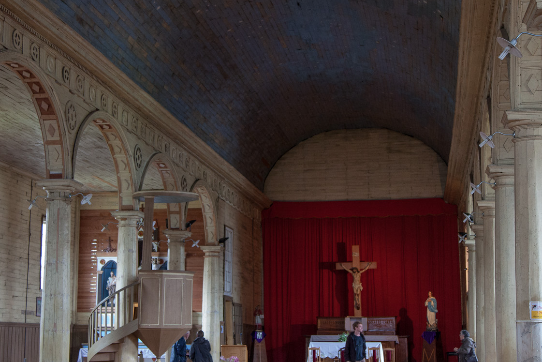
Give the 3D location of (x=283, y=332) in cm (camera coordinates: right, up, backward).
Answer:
(38, -458, -2286)

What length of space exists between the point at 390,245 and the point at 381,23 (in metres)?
9.56

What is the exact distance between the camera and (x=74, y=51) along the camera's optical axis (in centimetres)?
1105

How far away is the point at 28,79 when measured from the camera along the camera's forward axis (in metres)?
10.2

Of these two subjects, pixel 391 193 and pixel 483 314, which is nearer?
pixel 483 314

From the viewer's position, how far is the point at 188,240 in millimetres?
20658

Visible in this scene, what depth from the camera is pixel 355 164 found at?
23.5 meters

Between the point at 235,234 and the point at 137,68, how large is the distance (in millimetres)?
7940

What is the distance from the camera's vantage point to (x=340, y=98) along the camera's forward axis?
821 inches

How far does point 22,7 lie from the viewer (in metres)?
9.45

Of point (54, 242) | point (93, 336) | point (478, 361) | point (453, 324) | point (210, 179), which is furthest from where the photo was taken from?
point (453, 324)

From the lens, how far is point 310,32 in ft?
52.6

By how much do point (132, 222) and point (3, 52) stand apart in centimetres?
503

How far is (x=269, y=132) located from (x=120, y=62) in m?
9.09

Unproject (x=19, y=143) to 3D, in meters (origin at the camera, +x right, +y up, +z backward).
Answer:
(-5.31, 0.79, -15.64)

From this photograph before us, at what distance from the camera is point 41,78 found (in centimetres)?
1014

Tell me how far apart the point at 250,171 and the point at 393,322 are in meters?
5.85

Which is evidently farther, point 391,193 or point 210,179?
point 391,193

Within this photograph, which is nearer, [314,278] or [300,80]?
[300,80]

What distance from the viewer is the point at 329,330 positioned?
21.8 metres

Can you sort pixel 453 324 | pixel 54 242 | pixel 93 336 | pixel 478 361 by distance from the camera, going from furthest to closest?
pixel 453 324 > pixel 478 361 > pixel 93 336 > pixel 54 242

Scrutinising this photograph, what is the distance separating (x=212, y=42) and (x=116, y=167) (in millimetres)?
3384

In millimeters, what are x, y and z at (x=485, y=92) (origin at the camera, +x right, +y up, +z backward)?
(3207, 1320, -11444)
